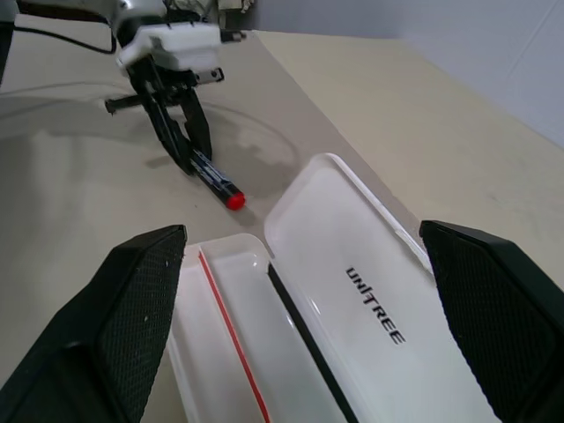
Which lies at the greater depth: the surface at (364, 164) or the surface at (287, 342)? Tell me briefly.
The surface at (364, 164) is further.

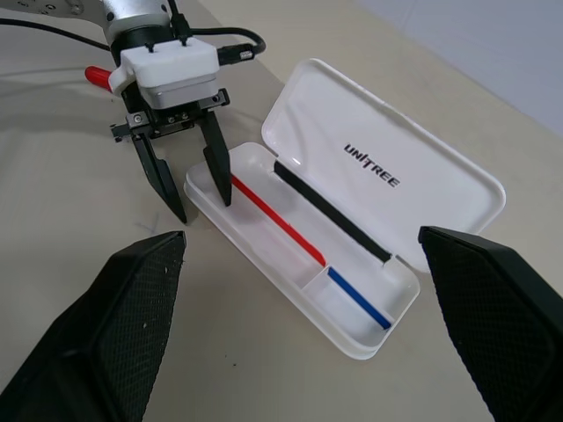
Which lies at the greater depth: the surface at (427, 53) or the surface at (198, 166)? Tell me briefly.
The surface at (427, 53) is further.

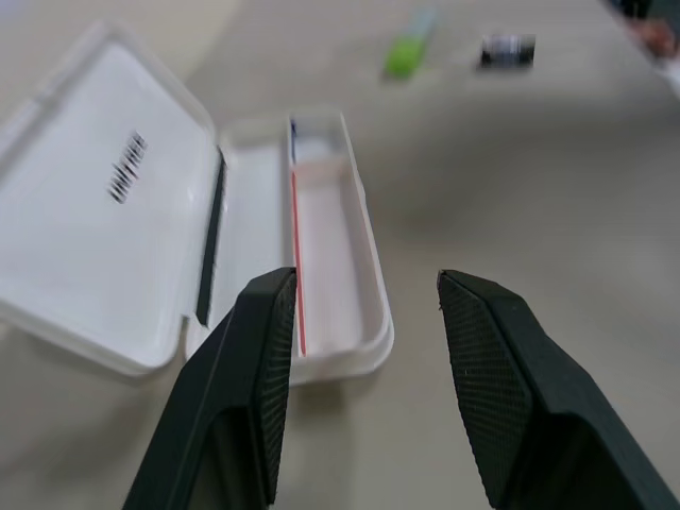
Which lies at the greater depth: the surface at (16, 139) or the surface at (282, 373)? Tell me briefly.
The surface at (16, 139) is further.

